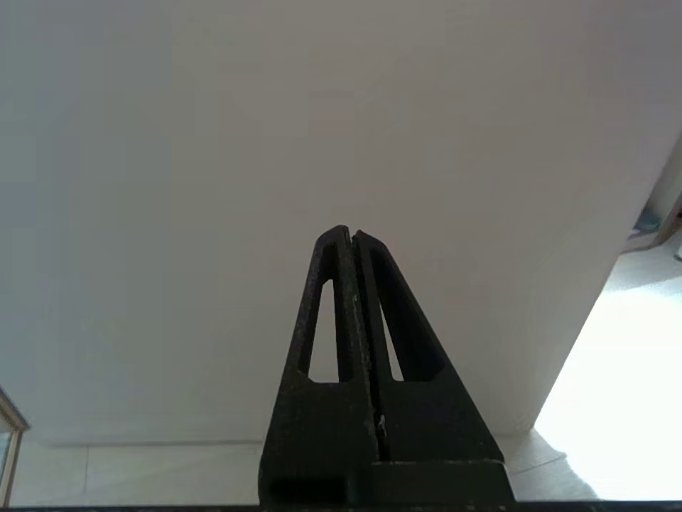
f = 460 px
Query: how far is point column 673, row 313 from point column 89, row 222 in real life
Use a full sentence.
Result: The distance from point column 89, row 222 to point column 673, row 313 is 1.279 m.
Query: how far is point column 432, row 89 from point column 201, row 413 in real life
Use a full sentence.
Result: The distance from point column 201, row 413 to point column 432, row 89 is 0.637 m.
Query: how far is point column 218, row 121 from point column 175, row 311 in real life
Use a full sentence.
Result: The distance from point column 175, row 311 to point column 218, row 121 is 0.288 m.
